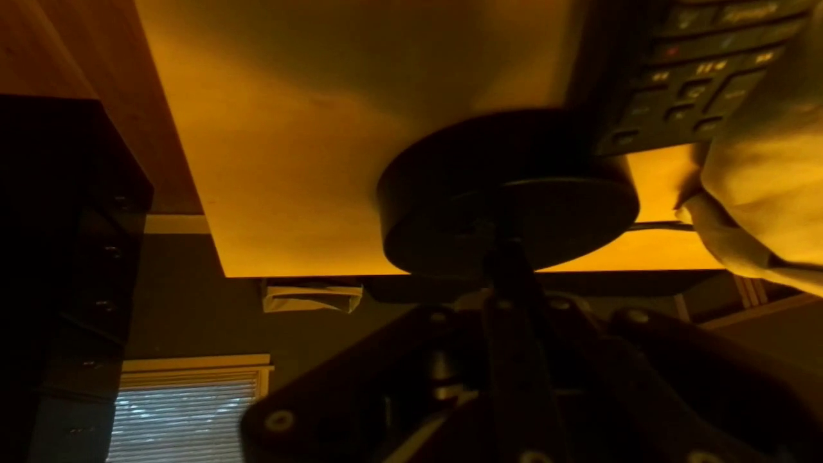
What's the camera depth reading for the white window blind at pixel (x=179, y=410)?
Approximately 2071 millimetres.
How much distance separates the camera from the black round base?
Approximately 167 millimetres.
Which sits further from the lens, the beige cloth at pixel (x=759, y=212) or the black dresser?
The black dresser.
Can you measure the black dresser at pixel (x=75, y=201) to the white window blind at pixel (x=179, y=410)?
Approximately 1087 millimetres.
